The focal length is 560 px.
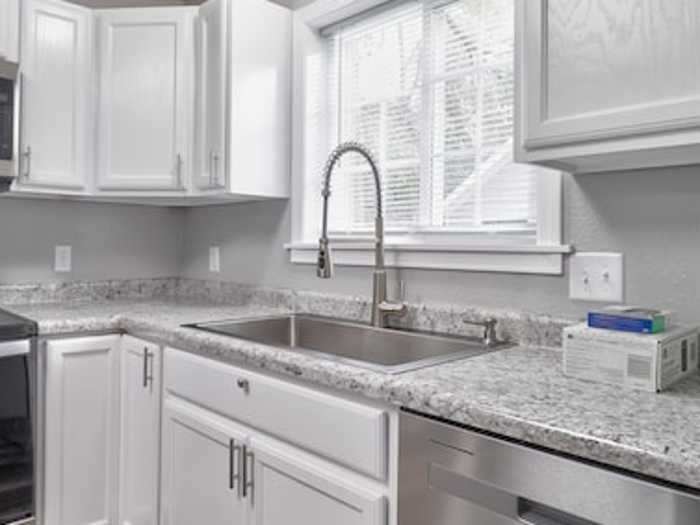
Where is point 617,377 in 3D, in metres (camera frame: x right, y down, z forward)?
(0.51, 0.23, 1.22)

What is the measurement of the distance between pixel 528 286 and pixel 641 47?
70 centimetres

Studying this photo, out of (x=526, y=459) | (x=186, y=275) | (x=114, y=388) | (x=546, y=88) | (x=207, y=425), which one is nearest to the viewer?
(x=526, y=459)

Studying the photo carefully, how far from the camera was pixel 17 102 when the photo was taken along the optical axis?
6.31ft

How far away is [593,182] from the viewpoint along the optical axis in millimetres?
1591

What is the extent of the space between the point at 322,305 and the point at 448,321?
21.4 inches

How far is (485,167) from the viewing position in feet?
6.21

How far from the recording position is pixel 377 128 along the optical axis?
2178 millimetres

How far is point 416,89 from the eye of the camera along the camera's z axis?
2067 millimetres

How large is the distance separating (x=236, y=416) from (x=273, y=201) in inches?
44.9

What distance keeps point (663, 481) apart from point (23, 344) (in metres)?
1.69

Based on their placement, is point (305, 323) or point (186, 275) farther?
point (186, 275)

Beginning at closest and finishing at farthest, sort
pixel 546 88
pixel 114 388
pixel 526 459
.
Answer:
pixel 526 459, pixel 546 88, pixel 114 388

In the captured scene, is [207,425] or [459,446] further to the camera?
[207,425]

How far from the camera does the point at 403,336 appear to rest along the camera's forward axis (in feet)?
6.11

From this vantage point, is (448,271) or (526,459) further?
(448,271)

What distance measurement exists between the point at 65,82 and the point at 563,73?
1.82 m

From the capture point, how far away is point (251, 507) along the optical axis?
4.86 feet

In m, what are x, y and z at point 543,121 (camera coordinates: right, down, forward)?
(0.41, -0.31, 1.33)

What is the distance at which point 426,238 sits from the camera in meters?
2.02

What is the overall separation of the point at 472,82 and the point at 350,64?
0.57m

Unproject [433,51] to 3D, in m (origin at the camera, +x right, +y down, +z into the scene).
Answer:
(0.28, -0.73, 2.02)

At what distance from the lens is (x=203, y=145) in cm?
224
